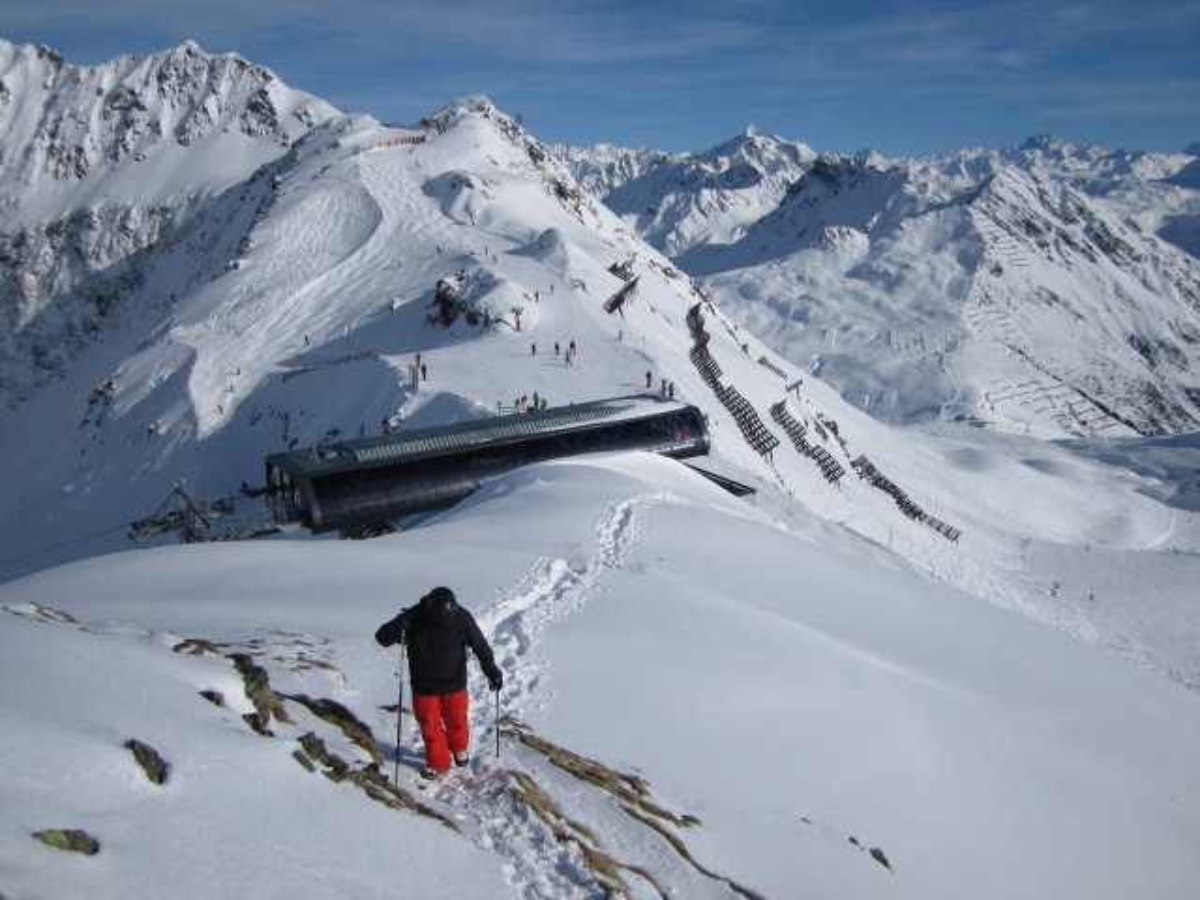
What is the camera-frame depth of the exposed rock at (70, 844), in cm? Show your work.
Opposite edges: (32, 834), (100, 848)
Physical span across the line of sight: about 35.8 cm
Apparent span = sqrt((100 - 32)^2 + (848 - 834)^2) = 69 px
Focal length: about 760 px
Distance from the camera = focal length * physical span / apparent span = 760 * 35.8 / 69 = 394.3 cm
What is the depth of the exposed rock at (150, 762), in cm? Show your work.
Opposite edges: (130, 738), (167, 782)
Physical span across the line of sight: about 36.1 cm
Apparent span = sqrt((167 - 130)^2 + (782 - 738)^2) = 57 px
Distance from the camera = focal length * physical span / apparent span = 760 * 36.1 / 57 = 481.3 cm
